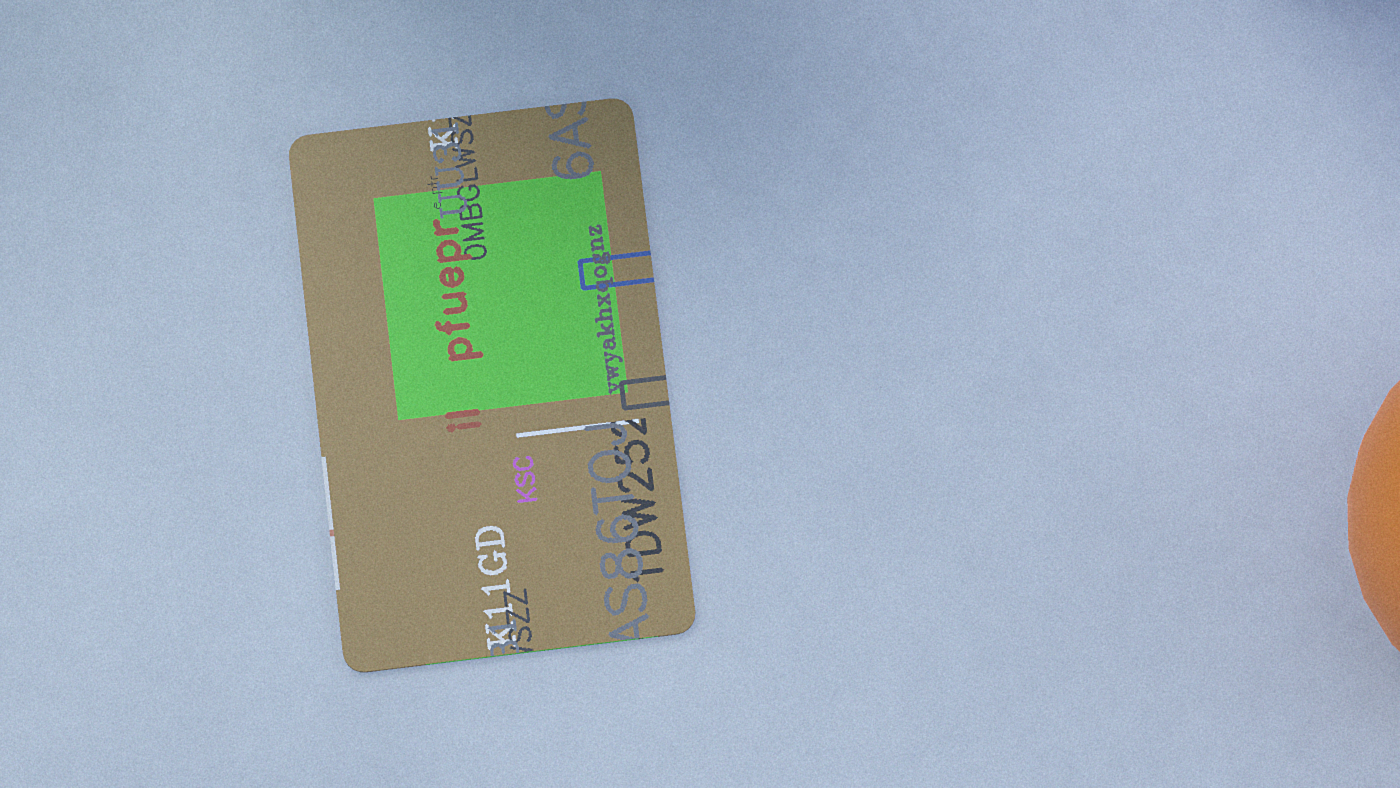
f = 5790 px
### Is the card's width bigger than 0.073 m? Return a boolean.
false

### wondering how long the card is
0.086 m

